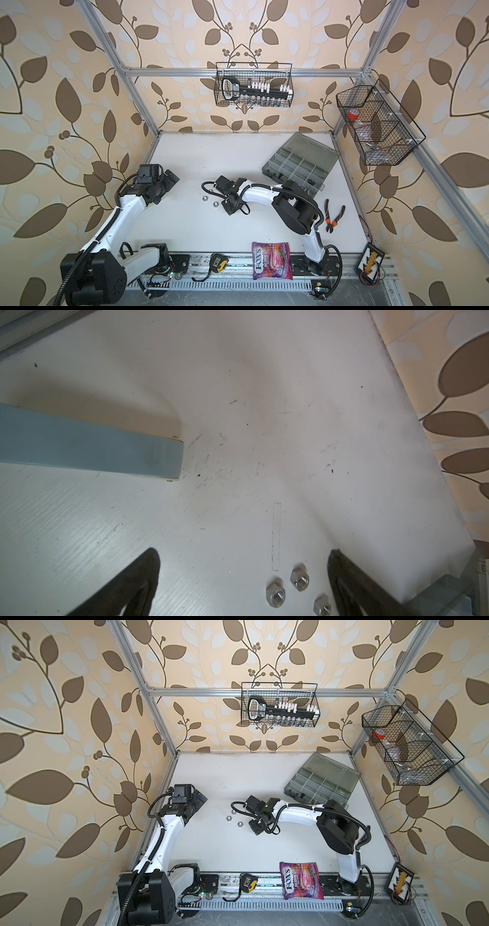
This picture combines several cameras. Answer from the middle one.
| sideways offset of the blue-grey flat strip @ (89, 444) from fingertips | Left 10.9 centimetres |
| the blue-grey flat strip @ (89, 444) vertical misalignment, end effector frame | Up 4.4 centimetres |
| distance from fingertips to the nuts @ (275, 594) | 19.3 centimetres |
